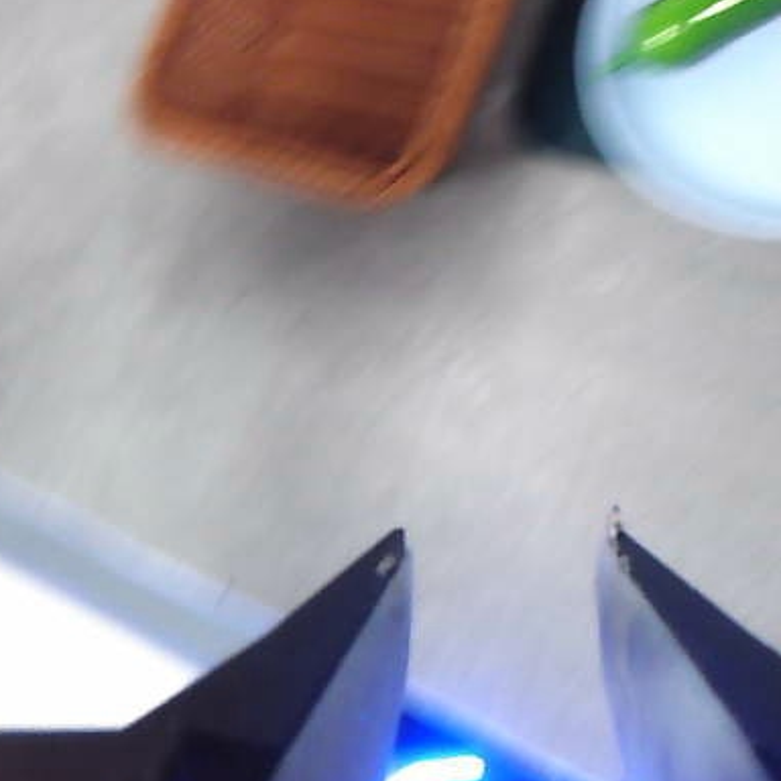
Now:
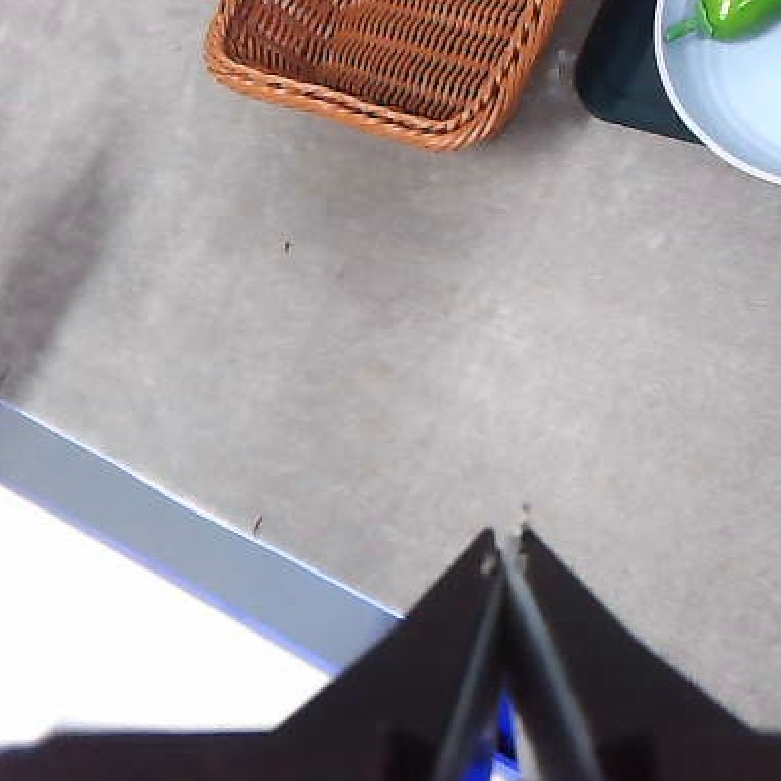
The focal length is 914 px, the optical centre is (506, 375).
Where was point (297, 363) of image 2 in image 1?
[255, 423]
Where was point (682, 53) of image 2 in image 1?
[619, 88]
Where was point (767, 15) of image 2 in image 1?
[704, 42]
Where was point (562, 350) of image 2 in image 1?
[523, 400]
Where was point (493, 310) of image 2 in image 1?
[450, 360]
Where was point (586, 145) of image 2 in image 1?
[535, 182]
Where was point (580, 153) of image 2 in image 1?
[525, 194]
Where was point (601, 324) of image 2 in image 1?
[561, 370]
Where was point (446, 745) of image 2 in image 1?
on the gripper
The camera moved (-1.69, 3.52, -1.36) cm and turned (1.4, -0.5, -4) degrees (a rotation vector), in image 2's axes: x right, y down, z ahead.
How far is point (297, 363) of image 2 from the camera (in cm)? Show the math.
Match in image 1: (255, 423)
Lens distortion: small
With the camera's turn undone = (255, 423) rotated by (-1.4, 0.5, 4) degrees = (260, 428)
Parallax in y = 428 − 363 = 65 px
Pixels from centre = 428 − 375 = 53 px
Depth = (focal length × move down − pixels from centre × move ahead) / parallax = (914 × 3.52 − 53 × (-1.36)) / 65 = (3217.28 − (-72.08)) / 65 = 3289.36 / 65 = 50.6 cm
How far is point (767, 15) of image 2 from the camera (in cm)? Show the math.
Match in image 1: (704, 42)
Lens distortion: small
With the camera's turn undone = (704, 42) rotated by (-1.4, 0.5, 4) degrees = (733, 81)
Parallax in y = 81 − 15 = 66 px
Pixels from centre = 81 − 375 = -294 px
Depth = (focal length × move down − pixels from centre × move ahead) / parallax = (914 × 3.52 − (-294) × (-1.36)) / 66 = (3217.28 − 399.84) / 66 = 2817.44 / 66 = 42.7 cm
